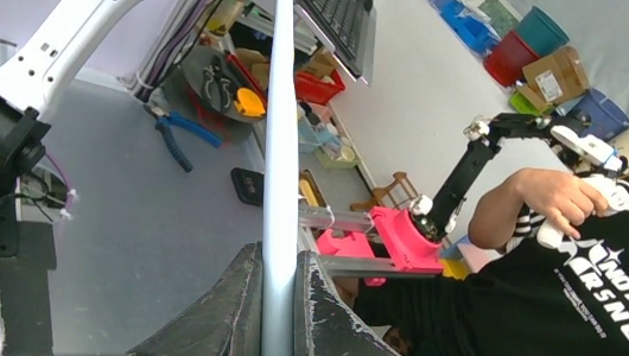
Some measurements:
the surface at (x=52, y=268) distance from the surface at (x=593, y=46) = 2.62 meters
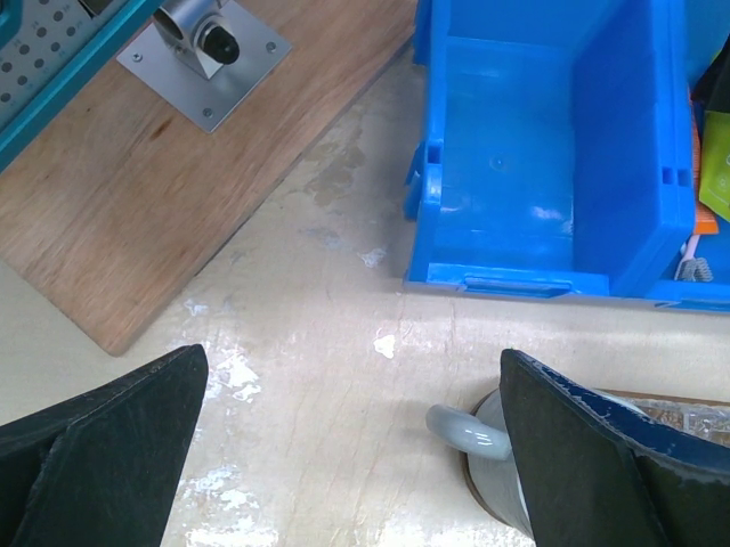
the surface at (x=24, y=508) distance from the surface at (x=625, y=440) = 0.09 meters
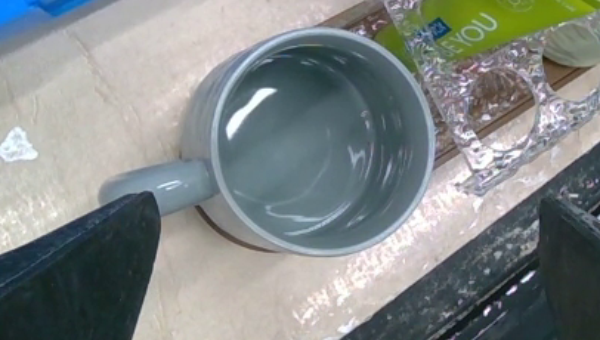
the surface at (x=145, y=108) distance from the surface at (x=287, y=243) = 0.14 meters
